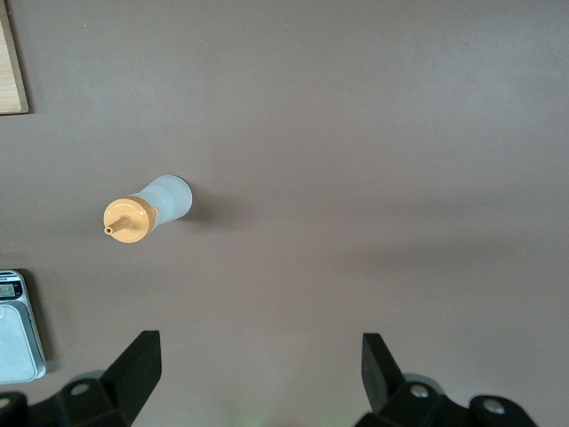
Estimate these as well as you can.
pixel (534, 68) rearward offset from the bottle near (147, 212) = 107 mm
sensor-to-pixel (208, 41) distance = 493 mm
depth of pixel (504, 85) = 502 mm
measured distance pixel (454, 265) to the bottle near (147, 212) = 480 mm
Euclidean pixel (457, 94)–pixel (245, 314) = 484 mm
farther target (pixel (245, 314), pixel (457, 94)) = pixel (245, 314)
